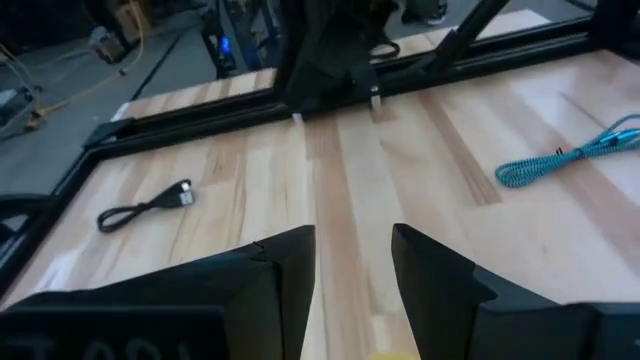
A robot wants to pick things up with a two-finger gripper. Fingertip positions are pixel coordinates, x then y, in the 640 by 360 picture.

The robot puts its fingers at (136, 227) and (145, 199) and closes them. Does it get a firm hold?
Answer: Yes

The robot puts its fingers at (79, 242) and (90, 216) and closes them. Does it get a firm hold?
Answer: No

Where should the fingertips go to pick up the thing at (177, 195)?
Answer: [[140, 226], [144, 198]]

